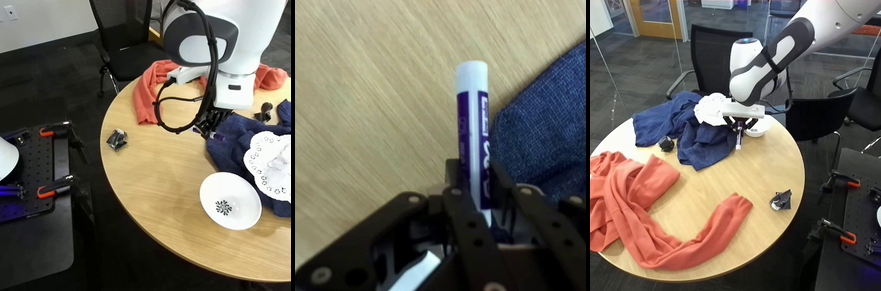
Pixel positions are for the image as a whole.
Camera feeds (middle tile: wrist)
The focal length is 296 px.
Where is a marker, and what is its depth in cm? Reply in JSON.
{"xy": [474, 121], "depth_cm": 15.8}
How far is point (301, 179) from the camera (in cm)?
29.1
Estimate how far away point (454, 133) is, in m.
0.28
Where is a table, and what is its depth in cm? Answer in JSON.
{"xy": [299, 101], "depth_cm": 26.8}
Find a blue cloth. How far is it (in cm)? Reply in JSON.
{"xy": [582, 101], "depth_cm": 27.7}
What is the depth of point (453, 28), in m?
0.26
